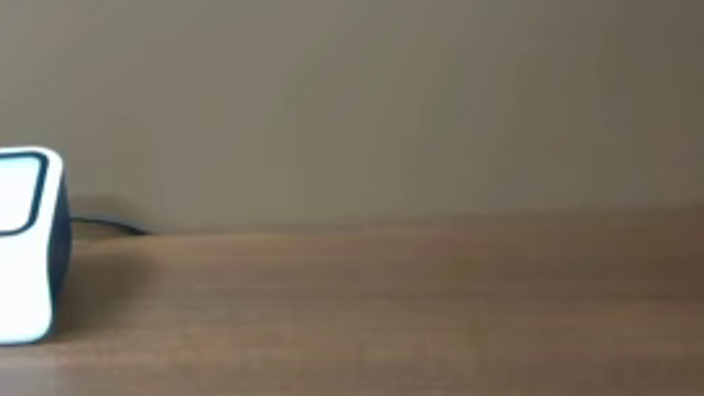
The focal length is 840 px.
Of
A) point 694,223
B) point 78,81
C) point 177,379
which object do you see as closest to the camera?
point 177,379

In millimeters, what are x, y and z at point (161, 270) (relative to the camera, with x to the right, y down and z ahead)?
(-133, 50, 574)

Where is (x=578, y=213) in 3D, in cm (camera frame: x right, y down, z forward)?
(16.0, 1.3, 65.4)

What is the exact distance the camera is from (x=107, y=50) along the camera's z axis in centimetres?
57.2

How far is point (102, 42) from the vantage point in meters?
0.57

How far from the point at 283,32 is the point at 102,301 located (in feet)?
0.72

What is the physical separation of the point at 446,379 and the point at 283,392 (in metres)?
0.09

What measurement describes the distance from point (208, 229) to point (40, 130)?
145 mm

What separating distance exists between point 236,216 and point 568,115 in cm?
24.3

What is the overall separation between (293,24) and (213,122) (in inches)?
3.47

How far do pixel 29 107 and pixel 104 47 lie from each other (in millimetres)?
72

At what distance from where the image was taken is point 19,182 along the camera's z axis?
0.51m

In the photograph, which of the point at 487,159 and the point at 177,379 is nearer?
the point at 177,379

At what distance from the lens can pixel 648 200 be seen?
657 millimetres

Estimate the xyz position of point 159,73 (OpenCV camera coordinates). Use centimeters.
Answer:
(-13.6, -8.7, 58.2)

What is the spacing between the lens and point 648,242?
606 mm

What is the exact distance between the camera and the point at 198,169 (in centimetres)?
61.3

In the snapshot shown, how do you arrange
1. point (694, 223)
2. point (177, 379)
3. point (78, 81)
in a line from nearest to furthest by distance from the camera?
1. point (177, 379)
2. point (78, 81)
3. point (694, 223)

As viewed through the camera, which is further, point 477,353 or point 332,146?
point 332,146

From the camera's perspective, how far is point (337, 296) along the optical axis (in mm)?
537

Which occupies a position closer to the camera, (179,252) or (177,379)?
(177,379)

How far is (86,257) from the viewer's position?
59.2cm

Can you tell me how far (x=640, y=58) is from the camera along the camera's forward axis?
2.015 feet
